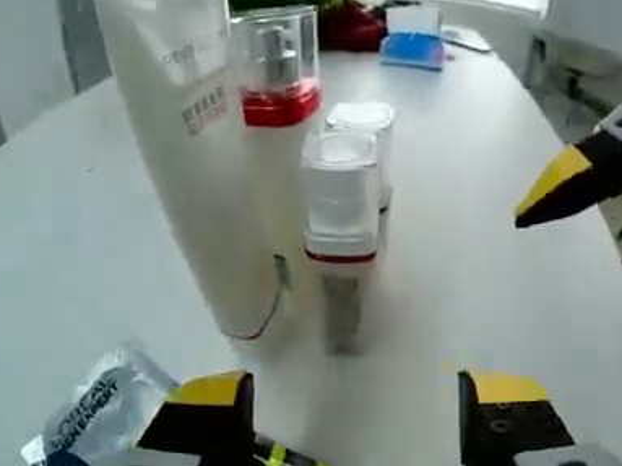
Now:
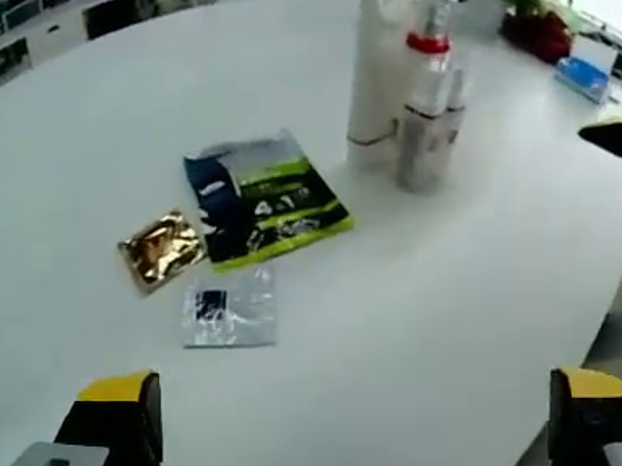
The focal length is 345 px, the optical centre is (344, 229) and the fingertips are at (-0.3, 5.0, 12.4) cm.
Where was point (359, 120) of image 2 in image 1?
[234, 309]
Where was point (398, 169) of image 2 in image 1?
[329, 334]
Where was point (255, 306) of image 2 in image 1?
out of view
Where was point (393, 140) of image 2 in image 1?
[292, 290]
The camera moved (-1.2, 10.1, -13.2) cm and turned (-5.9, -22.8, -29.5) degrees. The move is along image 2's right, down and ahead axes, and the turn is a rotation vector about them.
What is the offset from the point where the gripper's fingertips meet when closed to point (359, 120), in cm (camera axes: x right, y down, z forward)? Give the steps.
In image 1: (234, 309)
Lens distortion: small
Corrected for the turn = (234, 309) rotated by (5.9, 22.8, 29.5) degrees = (355, 244)
Disparity in y = 244 - 120 = 124 px
Pixels from centre = 244 - 229 = 15 px
Depth = (focal length * move down - pixels from centre * move ahead) / disparity = (345 * 10.1 - 15 * (-13.2)) / 124 = (3484.5 - (-198)) / 124 = 3682.5 / 124 = 29.7 cm
Right of the camera ≈ 1.3 cm
Down from the camera ≈ -9.7 cm
Offset = (right, down, depth) - fingertips = (1.3, -9.7, 29.7) - (-0.3, 5.0, 12.4) = (1.6, -14.7, 17.3) cm
Is that point where the fingertips would close? no
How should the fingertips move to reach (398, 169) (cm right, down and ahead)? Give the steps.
In image 1: (329, 334)
Lens distortion: small
Corrected for the turn = (329, 334) rotated by (5.9, 22.8, 29.5) degrees = (421, 314)
Disparity in y = 314 - 169 = 145 px
Pixels from centre = 314 - 229 = 85 px
Depth = (focal length * move down - pixels from centre * move ahead) / disparity = (345 * 10.1 - 85 * (-13.2)) / 145 = (3484.5 - (-1122)) / 145 = 4606.5 / 145 = 31.8 cm
Right of the camera = (x - centre x) * depth / focal length = (398 - 344) * 31.8 / 345 = 5.0 cm
Down from the camera = (y - centre y) * depth / focal length = (169 - 229) * 31.8 / 345 = -5.5 cm
Offset = (right, down, depth) - fingertips = (5.0, -5.5, 31.8) - (-0.3, 5.0, 12.4) = (5.3, -10.5, 19.4) cm
Is that point where the fingertips would close? no
